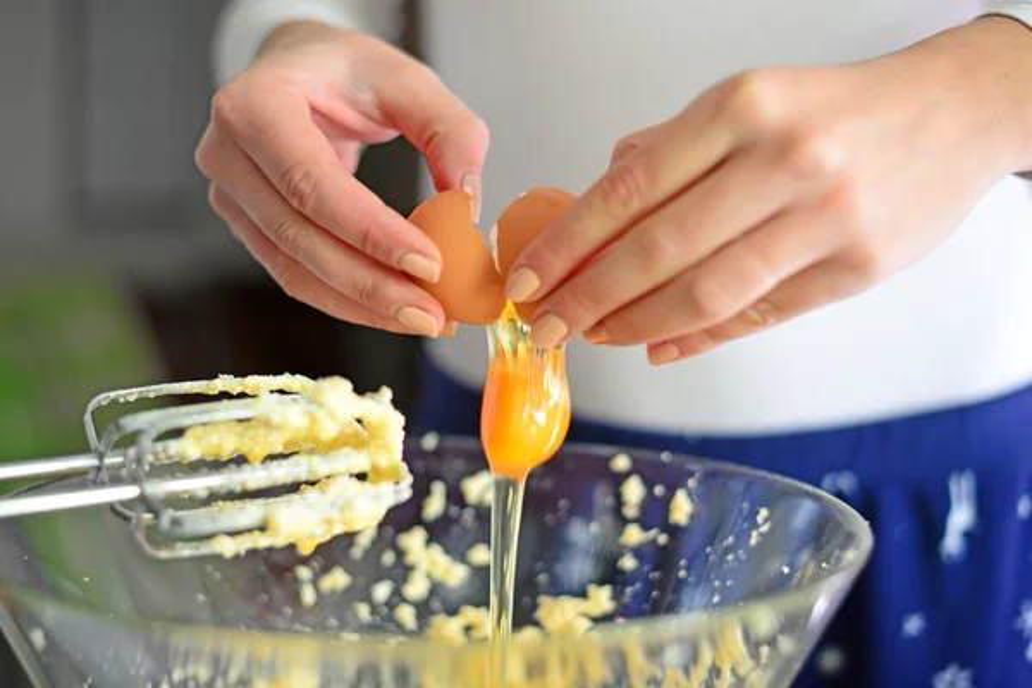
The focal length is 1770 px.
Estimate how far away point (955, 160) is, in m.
0.532
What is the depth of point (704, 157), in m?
0.494
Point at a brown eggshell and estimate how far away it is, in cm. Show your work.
Location: (461, 260)
Edge pixels: (437, 195), (482, 324)
Size in the image = √((482 - 437)² + (324 - 195)²) = 137 px
True size ≈ 4.2 cm
Distance = focal length · true size / size in the image = 1770 · 4.2 / 137 = 54.3 cm
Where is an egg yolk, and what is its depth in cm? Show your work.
Location: (522, 401)
Edge pixels: (509, 305), (523, 477)
Size in the image = √((523 - 509)² + (477 - 305)²) = 173 px
True size ≈ 5.3 cm
Distance = focal length · true size / size in the image = 1770 · 5.3 / 173 = 54.2 cm
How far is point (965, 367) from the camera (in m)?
0.675
